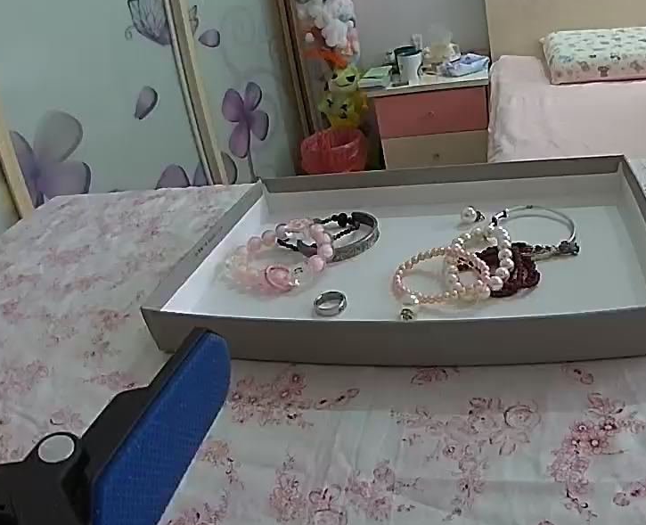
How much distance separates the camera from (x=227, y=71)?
1.879m

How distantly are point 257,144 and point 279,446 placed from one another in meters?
1.937

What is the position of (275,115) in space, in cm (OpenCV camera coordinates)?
(-21.1, -60.5, 225.7)

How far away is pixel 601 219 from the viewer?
1.236 feet

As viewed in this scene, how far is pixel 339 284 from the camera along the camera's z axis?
391 millimetres

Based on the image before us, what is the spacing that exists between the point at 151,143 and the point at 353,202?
121.6 cm

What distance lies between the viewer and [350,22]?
2119mm

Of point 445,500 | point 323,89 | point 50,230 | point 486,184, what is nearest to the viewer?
point 445,500

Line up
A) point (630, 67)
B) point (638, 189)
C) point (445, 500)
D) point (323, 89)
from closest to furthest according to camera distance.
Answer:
point (445, 500), point (638, 189), point (630, 67), point (323, 89)

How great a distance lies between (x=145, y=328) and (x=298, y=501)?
20.6 cm

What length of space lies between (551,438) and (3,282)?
21.24 inches

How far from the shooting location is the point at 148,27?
1.483 m

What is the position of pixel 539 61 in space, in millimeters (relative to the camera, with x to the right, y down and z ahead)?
(837, -788, 1934)

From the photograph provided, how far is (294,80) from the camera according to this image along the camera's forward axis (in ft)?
7.910

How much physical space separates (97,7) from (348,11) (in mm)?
1150

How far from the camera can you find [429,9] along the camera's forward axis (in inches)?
83.82

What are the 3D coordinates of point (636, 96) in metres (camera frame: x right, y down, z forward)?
(0.942, -0.491, 1.416)

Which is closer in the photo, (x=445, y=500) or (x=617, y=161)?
(x=445, y=500)

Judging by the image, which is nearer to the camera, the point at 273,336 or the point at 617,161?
the point at 273,336

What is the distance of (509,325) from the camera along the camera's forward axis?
0.264 m

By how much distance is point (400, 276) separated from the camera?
0.377 m

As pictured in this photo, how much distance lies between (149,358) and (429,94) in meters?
1.834

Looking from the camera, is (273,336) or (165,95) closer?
(273,336)
